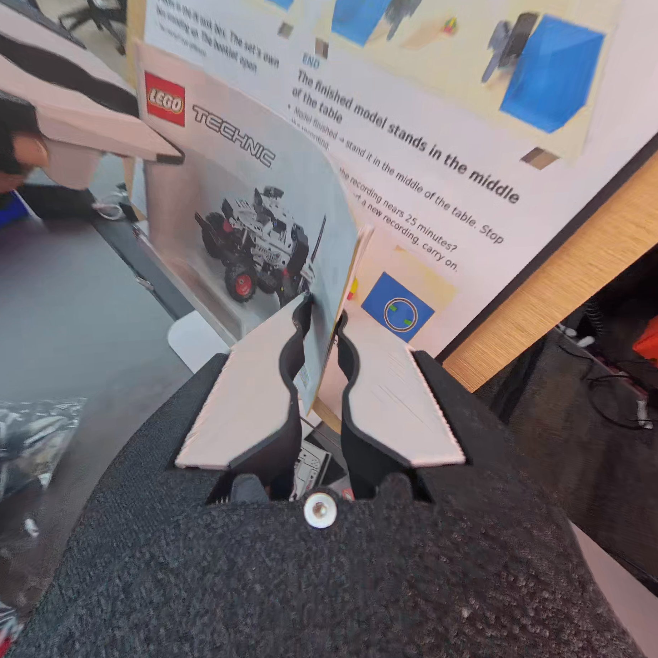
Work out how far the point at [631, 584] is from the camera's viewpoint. Around 30.8 cm.
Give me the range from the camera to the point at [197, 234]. Depth: 20.7 cm.
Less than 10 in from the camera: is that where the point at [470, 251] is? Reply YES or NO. YES
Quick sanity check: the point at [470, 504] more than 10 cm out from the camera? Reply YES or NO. NO
